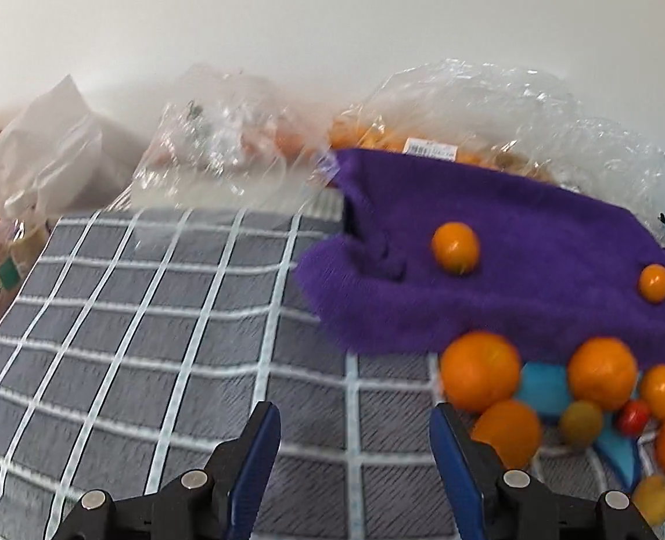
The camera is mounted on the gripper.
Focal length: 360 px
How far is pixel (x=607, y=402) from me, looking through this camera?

Approximately 13 cm

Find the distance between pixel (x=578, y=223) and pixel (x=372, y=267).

Approximately 27 cm

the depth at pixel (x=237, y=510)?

Approximately 6 cm

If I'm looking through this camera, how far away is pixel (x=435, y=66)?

Approximately 35 cm

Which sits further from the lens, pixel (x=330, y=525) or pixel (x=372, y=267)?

Pixel (x=372, y=267)

